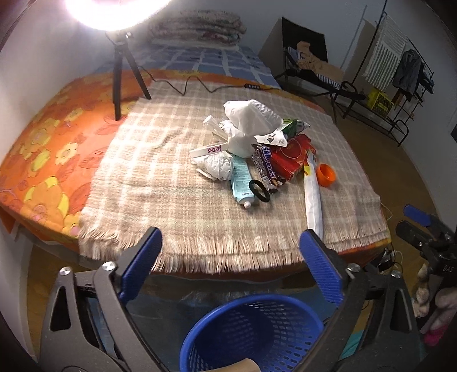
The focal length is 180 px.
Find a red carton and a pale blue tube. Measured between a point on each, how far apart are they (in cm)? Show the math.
Red carton: pixel (288, 160), depth ≈ 32.2 cm
Pale blue tube: pixel (243, 195), depth ≈ 26.1 cm
Offset across the image ≈ 10.9 cm
Depth offset = 32.2 − 26.1 = 6.1 cm
Straight-line distance = √(offset across the image² + depth offset²) = √(10.9² + 6.1²) = 12.5 cm
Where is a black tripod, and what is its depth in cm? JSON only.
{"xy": [121, 47], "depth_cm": 24.1}
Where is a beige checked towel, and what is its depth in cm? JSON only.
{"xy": [146, 182], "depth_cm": 25.5}
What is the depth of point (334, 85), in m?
1.046
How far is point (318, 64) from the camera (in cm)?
116.4
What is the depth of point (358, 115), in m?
1.785
